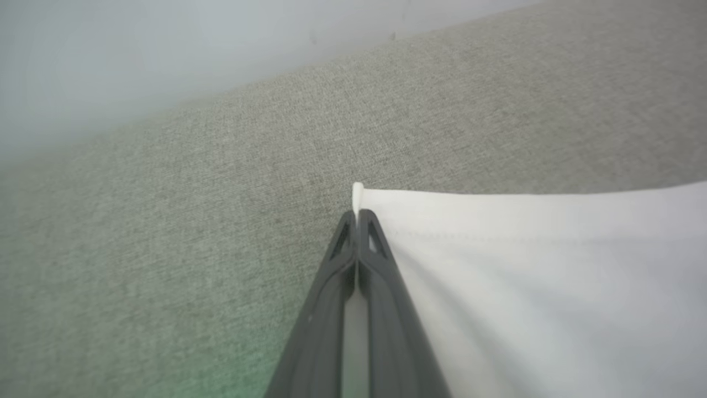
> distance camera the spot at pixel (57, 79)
20.6 cm
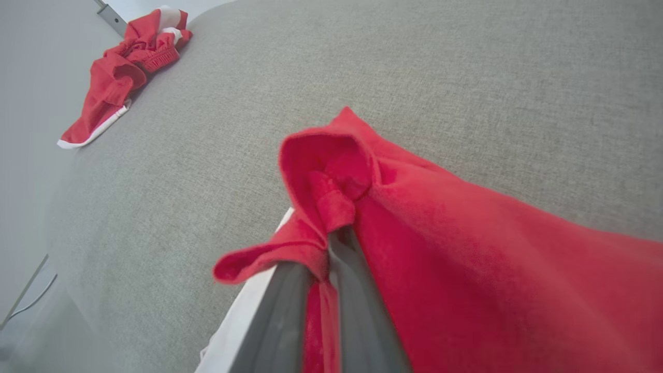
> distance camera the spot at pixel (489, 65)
15.6 cm
